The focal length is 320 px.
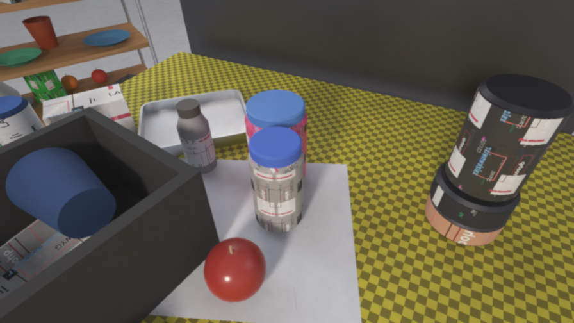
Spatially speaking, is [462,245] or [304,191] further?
[304,191]

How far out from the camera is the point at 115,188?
0.447 meters

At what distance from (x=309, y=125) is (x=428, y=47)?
0.887 feet

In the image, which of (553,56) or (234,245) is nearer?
(234,245)

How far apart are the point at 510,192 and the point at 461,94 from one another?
0.358 meters

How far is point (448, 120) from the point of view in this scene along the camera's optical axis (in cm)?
56.3

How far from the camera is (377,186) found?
44.4 centimetres

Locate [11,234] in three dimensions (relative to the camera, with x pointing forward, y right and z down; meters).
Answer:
(0.359, -0.313, 0.082)

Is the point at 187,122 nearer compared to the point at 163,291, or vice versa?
the point at 163,291

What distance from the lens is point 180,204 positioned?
0.293 meters

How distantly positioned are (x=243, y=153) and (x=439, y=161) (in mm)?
301

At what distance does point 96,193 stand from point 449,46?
1.961 feet

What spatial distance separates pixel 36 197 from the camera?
30.6 cm

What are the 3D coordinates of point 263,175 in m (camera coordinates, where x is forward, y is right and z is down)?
(0.322, -0.024, 0.015)

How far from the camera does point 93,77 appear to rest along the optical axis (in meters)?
1.361

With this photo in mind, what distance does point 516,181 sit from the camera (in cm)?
30.3

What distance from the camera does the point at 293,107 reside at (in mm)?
382
